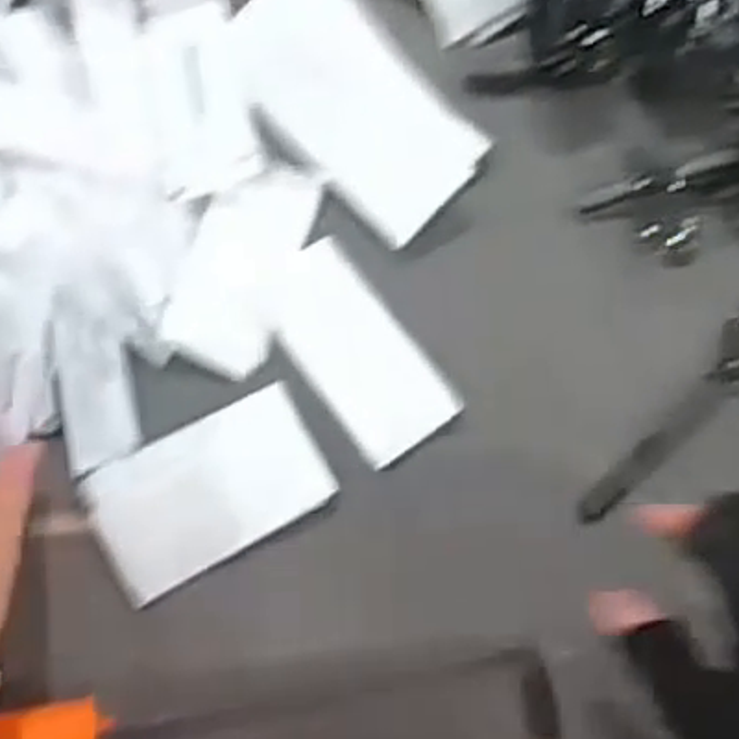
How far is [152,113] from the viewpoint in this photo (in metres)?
0.525

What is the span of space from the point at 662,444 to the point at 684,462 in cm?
1.2

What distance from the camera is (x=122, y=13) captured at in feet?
1.772

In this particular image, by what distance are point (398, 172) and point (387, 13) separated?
0.246 ft

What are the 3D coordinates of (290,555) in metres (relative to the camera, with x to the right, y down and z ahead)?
(-0.033, 0.079, 0.494)

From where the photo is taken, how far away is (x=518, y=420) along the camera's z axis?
51.4cm

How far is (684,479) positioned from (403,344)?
0.130m

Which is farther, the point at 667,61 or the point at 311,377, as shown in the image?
the point at 667,61

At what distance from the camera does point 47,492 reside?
0.490 meters

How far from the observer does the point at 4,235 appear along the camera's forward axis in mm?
494

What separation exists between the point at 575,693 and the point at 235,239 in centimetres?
24.1

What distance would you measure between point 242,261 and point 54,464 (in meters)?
0.121

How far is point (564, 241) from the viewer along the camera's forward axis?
1.747 feet

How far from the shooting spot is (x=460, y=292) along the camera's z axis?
0.524 m

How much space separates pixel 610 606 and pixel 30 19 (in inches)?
13.92

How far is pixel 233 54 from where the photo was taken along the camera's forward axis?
54.1 centimetres

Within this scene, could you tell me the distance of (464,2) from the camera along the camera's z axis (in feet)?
1.814

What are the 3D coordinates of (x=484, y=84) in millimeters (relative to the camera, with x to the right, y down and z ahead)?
(49, -124, 551)

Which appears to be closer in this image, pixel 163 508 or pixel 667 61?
pixel 163 508

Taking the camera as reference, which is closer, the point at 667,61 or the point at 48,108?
the point at 48,108

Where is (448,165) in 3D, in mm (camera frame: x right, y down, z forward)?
(32, -87, 537)
